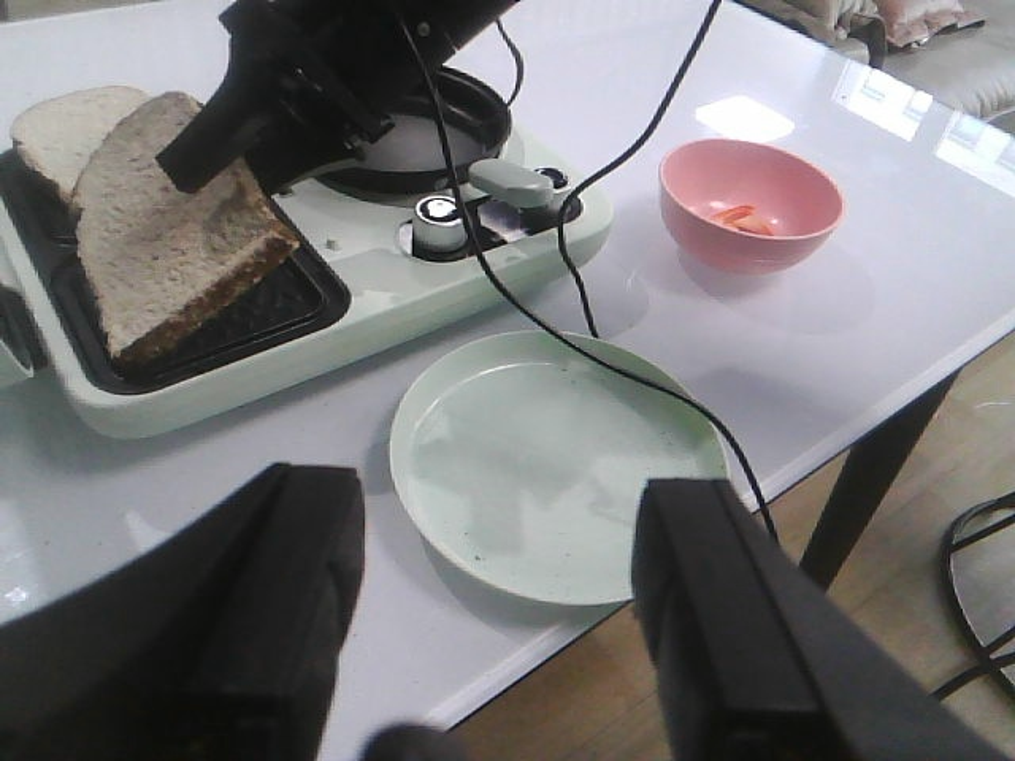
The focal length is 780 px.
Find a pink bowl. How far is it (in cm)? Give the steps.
Location: (717, 175)
Edge pixels: (659, 196), (839, 219)
Apparent size = √((839 - 659)² + (219 - 196)²) = 181 px
Actual size ≈ 13.2 cm
Depth = focal length · actual size / apparent size = 780 · 13.2 / 181 = 56.9 cm
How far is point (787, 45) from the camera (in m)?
0.927
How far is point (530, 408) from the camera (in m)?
0.466
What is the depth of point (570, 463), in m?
0.440
